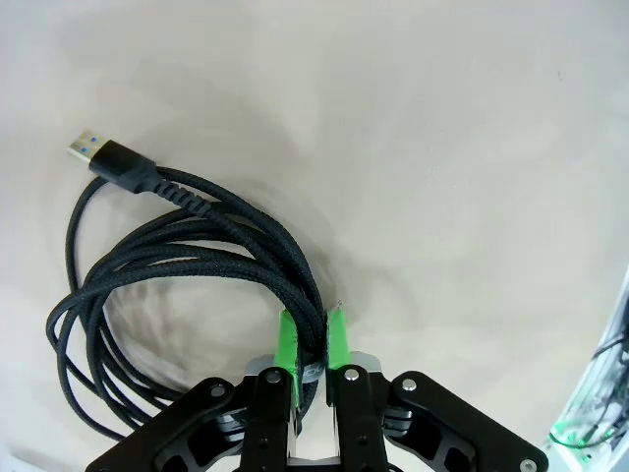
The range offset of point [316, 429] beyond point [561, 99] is 7 cm.
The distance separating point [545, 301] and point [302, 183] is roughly 14 cm.
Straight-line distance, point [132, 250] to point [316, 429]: 14 cm.
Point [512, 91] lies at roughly 12 cm from the camera.
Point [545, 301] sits 16 cm from the camera.
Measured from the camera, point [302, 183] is 14 cm away.
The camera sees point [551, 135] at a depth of 13 cm.
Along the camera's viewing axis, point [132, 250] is 13 cm out.
